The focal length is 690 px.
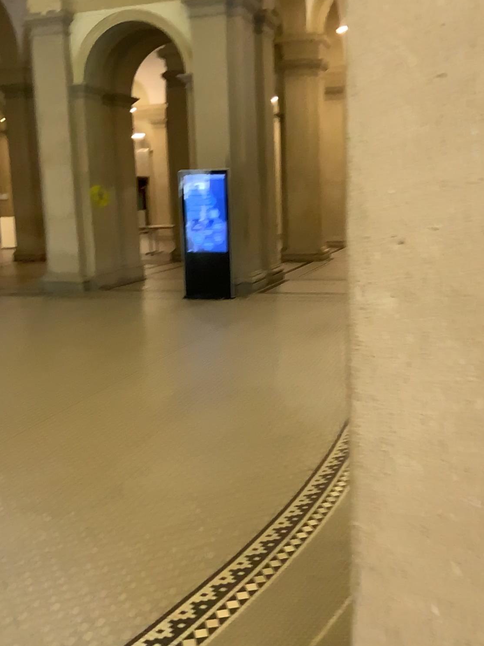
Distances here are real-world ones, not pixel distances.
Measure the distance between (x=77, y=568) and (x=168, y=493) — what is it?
0.73 m

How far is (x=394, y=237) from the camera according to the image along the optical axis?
110cm

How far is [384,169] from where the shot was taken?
1.10 metres

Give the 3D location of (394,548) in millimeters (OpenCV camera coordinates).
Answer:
(262, 386, 1200)

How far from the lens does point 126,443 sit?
159 inches

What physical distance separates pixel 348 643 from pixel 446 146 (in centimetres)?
171

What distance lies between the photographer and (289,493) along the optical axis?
331 cm

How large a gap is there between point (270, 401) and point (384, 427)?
357 centimetres

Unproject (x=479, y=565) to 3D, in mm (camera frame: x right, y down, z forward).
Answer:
(367, 373, 1079)

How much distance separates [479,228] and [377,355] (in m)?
0.29

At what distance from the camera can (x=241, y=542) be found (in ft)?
9.37

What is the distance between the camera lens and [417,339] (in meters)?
1.10

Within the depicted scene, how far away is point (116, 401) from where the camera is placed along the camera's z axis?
4779 mm

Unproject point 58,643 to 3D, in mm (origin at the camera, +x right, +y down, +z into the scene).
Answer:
(-586, 1020, 2256)

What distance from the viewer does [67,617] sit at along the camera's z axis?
7.83ft

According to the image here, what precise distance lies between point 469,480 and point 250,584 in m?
1.67

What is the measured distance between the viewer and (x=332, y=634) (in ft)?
7.38

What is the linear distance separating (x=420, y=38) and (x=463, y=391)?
1.75ft
